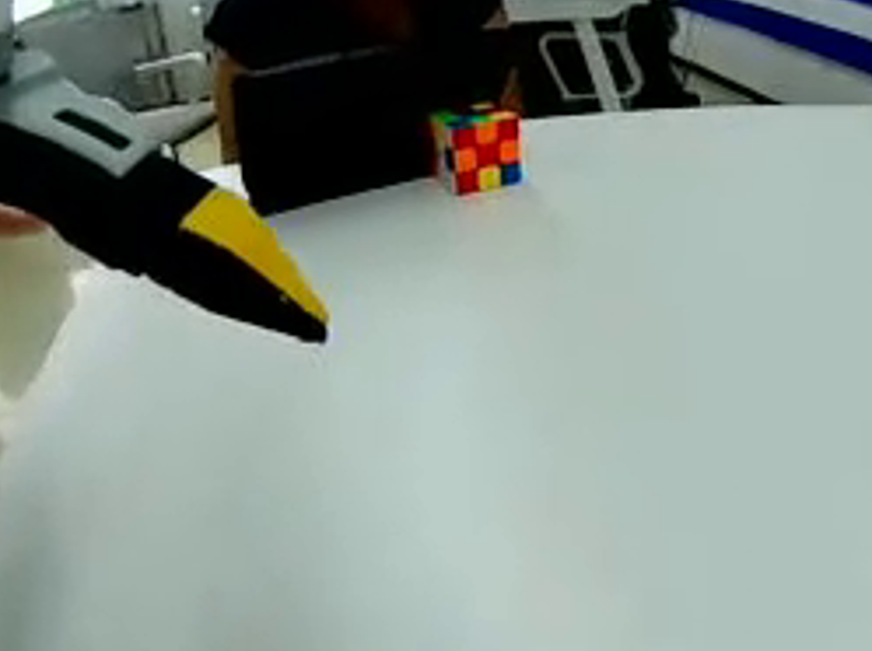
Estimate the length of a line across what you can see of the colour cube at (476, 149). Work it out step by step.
Physical span ≈ 6.4 cm
Edge pixels: (436, 155), (519, 144)
Span in the image = √((519 - 436)² + (155 - 144)²) = 84 px
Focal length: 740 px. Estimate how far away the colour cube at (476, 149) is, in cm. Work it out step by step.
Distance = focal length × physical span / span in the image = 740 × 6.4 / 84 = 56.4 cm
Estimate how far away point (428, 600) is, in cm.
25.0
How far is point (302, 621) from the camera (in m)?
0.244
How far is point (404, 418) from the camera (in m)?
0.335
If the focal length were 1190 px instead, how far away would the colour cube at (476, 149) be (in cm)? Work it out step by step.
Distance = focal length × physical span / span in the image = 1190 × 6.4 / 84 = 90.7 cm
